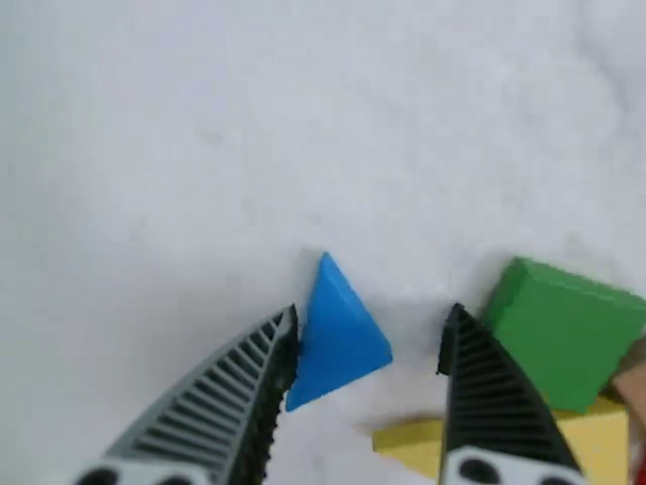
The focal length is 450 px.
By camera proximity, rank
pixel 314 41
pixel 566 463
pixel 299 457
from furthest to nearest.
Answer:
pixel 299 457, pixel 314 41, pixel 566 463

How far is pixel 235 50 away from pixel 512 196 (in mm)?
71

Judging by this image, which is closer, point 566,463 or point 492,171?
point 566,463

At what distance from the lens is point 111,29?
99 mm

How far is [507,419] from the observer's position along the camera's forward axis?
8.3 centimetres

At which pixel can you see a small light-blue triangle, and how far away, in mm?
(338, 338), 113 mm

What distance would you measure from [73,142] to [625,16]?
0.124 meters

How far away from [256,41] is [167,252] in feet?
0.183

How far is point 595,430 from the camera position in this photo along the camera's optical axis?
0.116 m

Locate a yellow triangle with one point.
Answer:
[596, 445]

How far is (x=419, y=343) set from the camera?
0.125m

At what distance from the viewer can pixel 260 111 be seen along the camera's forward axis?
104 millimetres

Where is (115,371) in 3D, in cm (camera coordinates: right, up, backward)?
(-6.0, -3.7, -13.2)

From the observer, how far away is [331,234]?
0.373 ft

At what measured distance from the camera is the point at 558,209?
10.9cm

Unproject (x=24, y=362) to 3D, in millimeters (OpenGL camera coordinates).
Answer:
(-86, -34, -132)

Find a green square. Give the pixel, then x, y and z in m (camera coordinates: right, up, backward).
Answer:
(565, 334), at (0.057, -0.022, -0.108)

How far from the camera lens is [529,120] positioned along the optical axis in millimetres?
102

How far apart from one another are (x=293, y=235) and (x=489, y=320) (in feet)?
0.176

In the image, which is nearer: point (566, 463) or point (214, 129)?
point (566, 463)
